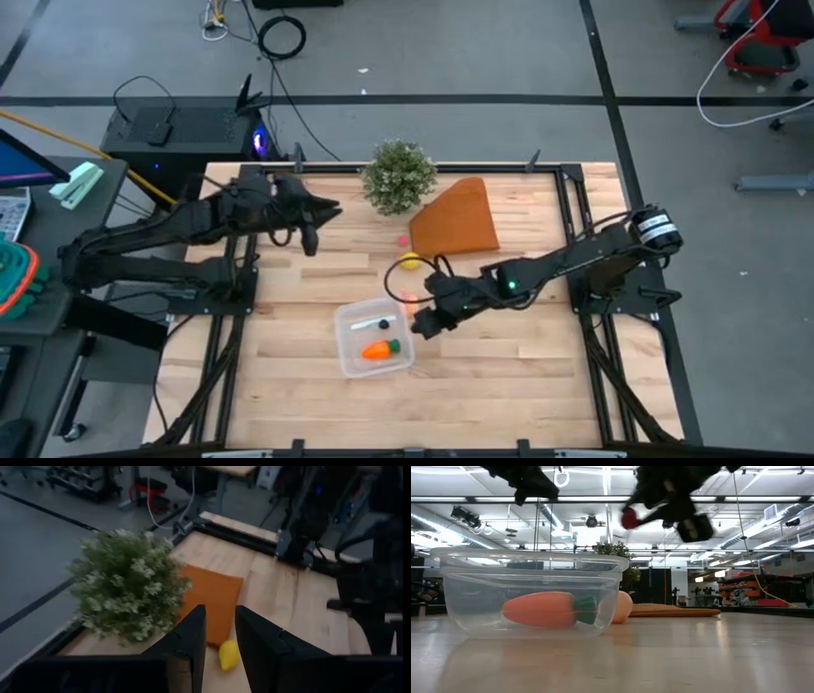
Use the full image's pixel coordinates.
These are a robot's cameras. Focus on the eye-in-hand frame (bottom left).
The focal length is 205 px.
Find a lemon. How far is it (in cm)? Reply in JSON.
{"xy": [229, 654], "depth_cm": 37.3}
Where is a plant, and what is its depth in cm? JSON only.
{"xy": [129, 585], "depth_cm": 27.9}
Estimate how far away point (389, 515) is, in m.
0.28
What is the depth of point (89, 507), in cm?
272.3
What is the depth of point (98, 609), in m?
0.25
